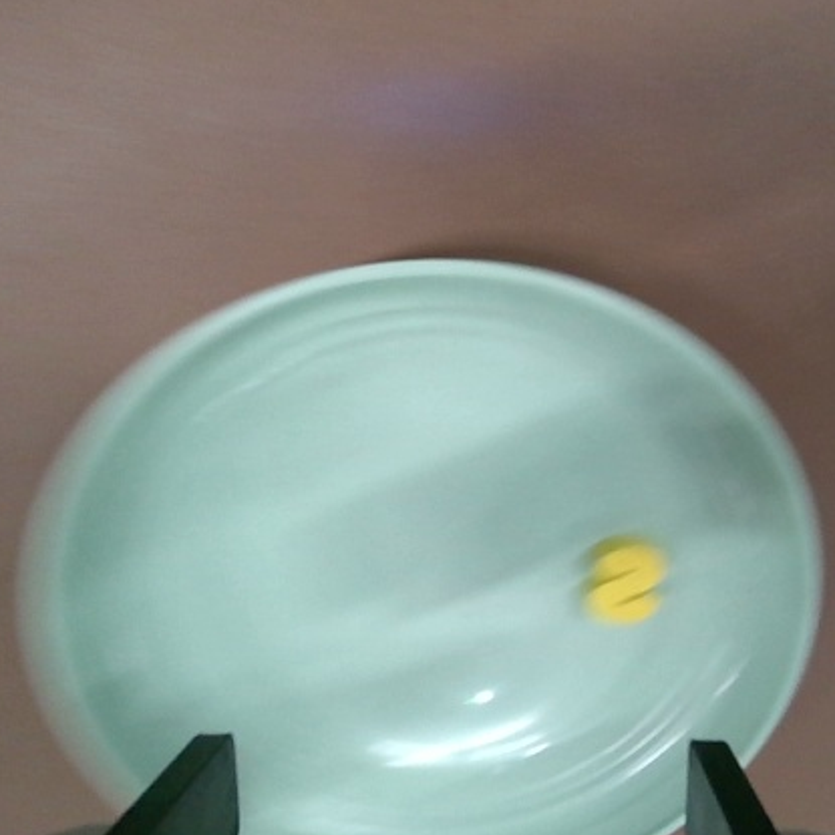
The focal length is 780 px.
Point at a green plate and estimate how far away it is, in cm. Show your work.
Position in the image: (276, 493)
Edge pixels: (19, 586), (819, 586)
Size in the image = 819 − 19 = 800 px
Physical size ≈ 21.5 cm
Distance = focal length × physical size ÷ size in the image = 780 × 21.5 ÷ 800 = 21.0 cm
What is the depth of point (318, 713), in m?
0.231
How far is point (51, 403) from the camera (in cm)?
19.0
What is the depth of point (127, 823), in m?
0.117
